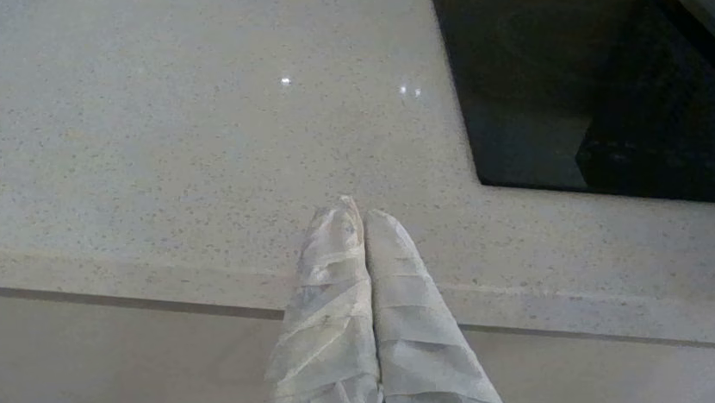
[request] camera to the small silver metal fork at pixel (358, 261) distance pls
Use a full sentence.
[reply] The camera can't see the small silver metal fork from here.
[request] Is the spot at (126, 232) at less than 6 in from the camera? (yes/no)
[reply] no
[request] Find the counter. Give the pixel, then the depth in inches.
[reply] (98, 150), 16.3 in
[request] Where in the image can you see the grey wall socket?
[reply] I can't find the grey wall socket in this picture.
